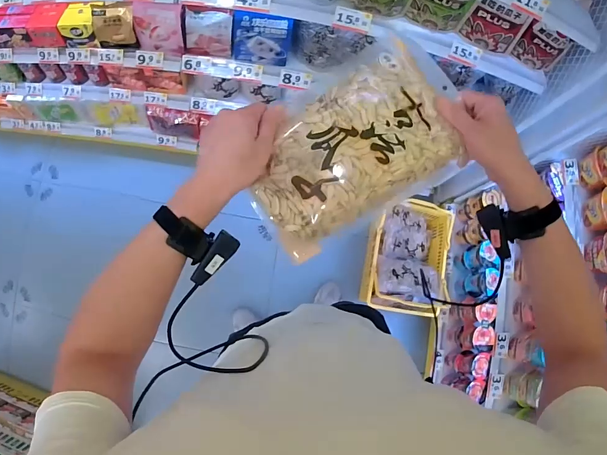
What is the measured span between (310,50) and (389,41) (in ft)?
2.005

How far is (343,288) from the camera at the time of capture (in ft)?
5.604

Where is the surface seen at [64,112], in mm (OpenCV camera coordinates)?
(-1050, -504, 1371)

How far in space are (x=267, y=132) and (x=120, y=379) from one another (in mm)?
323

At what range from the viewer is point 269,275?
63.77 inches

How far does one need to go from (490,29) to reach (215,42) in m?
0.759

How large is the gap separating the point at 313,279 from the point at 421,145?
1240mm

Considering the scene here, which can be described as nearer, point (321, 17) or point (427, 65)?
point (427, 65)

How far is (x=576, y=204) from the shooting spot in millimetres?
998

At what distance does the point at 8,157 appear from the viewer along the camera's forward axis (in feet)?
5.100

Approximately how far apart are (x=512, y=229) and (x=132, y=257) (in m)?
0.441

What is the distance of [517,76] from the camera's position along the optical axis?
93.2cm

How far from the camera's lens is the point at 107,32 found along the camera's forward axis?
2.923ft

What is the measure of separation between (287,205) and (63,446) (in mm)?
349

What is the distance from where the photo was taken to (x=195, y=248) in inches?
16.66

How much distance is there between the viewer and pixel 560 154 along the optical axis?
1.072 metres

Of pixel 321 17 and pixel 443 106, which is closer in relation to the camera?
pixel 443 106

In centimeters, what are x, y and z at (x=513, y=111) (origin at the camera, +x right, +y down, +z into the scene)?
(69.6, -37.9, 107.0)

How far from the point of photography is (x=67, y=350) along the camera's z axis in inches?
12.17

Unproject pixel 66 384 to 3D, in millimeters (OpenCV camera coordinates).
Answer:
(-235, 158, 301)
